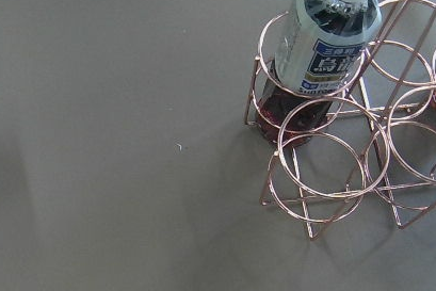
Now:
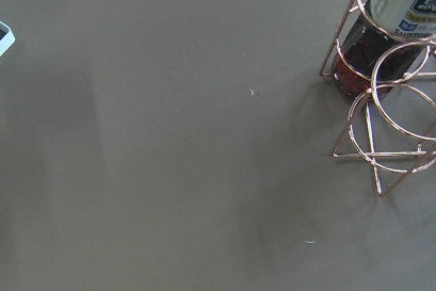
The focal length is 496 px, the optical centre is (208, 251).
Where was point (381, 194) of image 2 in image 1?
[312, 238]
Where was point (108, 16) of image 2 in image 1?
[33, 83]
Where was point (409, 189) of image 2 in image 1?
[341, 229]
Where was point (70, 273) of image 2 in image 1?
out of view
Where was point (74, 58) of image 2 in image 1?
[2, 129]
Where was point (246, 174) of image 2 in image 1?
[179, 230]
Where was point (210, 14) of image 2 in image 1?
[134, 71]
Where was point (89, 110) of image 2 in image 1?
[20, 180]
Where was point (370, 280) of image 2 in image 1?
out of view
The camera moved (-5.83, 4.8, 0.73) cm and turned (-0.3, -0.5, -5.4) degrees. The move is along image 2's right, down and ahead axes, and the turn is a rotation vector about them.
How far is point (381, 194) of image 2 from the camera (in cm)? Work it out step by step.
Match in image 1: (312, 238)
Lens distortion: small
Corrected for the turn = (312, 238) rotated by (0.3, 0.5, 5.4) degrees = (317, 245)
Parallax in x = 317 - 381 = -64 px
Pixels from centre = 317 - 208 = 109 px
Depth = (focal length × move right - pixels from centre × move ahead) / parallax = (496 × (-5.83) - 109 × 0.73) / (-64) = (-2891.68 - 79.57) / (-64) = -2971.25 / (-64) = 46.4 cm
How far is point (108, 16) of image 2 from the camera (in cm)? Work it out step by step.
Match in image 1: (33, 83)
Lens distortion: small
Corrected for the turn = (33, 83) rotated by (0.3, 0.5, 5.4) degrees = (54, 65)
Parallax in x = 54 - 108 = -54 px
Pixels from centre = 54 - 208 = -154 px
Depth = (focal length × move right - pixels from centre × move ahead) / parallax = (496 × (-5.83) - (-154) × 0.73) / (-54) = (-2891.68 - (-112.42)) / (-54) = -2779.26 / (-54) = 51.5 cm
